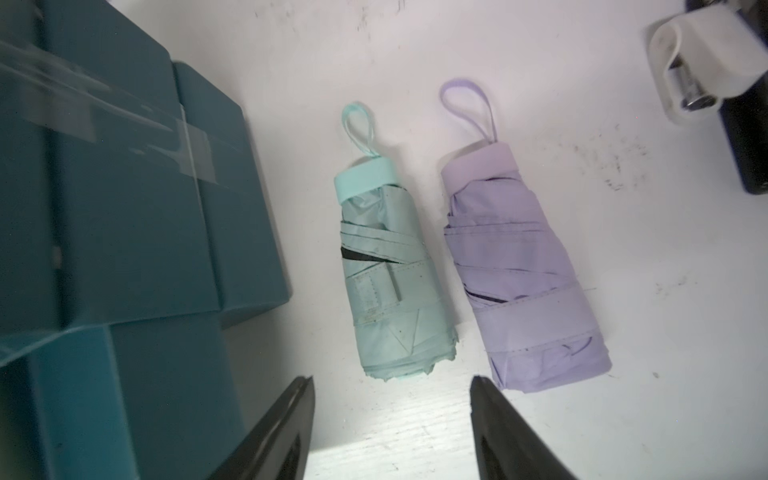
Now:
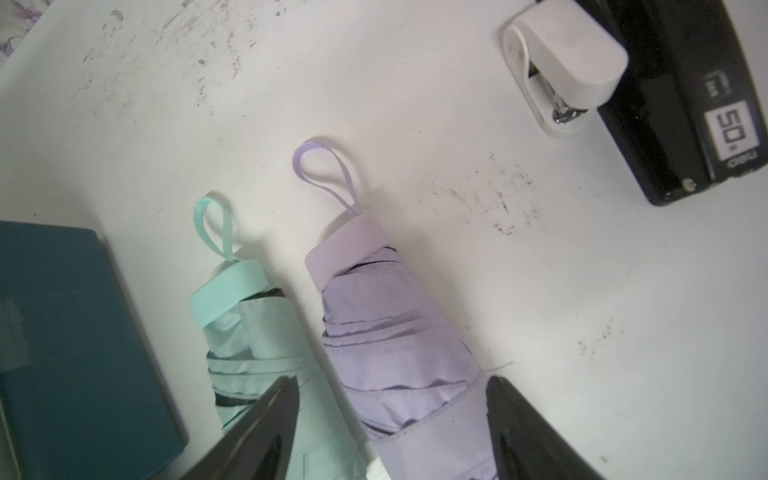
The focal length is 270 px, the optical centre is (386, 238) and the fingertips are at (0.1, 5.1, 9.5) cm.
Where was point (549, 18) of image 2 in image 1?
[708, 20]
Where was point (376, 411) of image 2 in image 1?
[492, 284]
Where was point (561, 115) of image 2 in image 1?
[689, 104]
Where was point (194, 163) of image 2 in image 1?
[344, 75]
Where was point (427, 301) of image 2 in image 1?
[546, 217]
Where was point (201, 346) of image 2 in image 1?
[322, 222]
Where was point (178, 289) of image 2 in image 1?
[308, 173]
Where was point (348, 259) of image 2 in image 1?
[486, 172]
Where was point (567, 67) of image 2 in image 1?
[718, 58]
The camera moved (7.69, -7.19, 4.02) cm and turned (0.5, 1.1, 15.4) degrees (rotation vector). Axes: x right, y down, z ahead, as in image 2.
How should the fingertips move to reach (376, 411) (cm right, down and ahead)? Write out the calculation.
Same point in image 1: (492, 284)
Lens distortion: small
Corrected for the turn = (492, 284) rotated by (-0.5, -1.1, -15.4) degrees = (495, 257)
Parallax in y = 257 − 411 = -154 px
Pixels from centre = 257 − 238 = 19 px
Depth = (focal length × move down − pixels from centre × move ahead) ÷ parallax = (270 × (-7.19) − 19 × 4.02) ÷ (-154) = (-1941.3 − 76.38) ÷ (-154) = -2017.68 ÷ (-154) = 13.1 cm
Right of the camera ≈ -0.5 cm
Down from the camera ≈ 7.8 cm
Offset = (right, down, depth) − fingertips = (-0.5, 7.8, 13.1) − (0.1, 5.1, 9.5) = (-0.6, 2.7, 3.6) cm
Between the fingers? no
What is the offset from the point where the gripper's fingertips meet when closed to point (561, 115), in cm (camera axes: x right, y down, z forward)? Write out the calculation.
Same point in image 1: (689, 104)
Lens distortion: small
Corrected for the turn = (689, 104) rotated by (-0.5, -1.1, -15.4) degrees = (631, 37)
Parallax in y = 37 − 115 = -78 px
Pixels from centre = 37 − 238 = -201 px
Depth = (focal length × move down − pixels from centre × move ahead) ÷ parallax = (270 × (-7.19) − (-201) × 4.02) ÷ (-78) = (-1941.3 − (-808.02)) ÷ (-78) = -1133.28 ÷ (-78) = 14.5 cm
Right of the camera ≈ 9.5 cm
Down from the camera ≈ -6.2 cm
Offset = (right, down, depth) − fingertips = (9.5, -6.2, 14.5) − (0.1, 5.1, 9.5) = (9.4, -11.3, 5.0) cm
Between the fingers? no
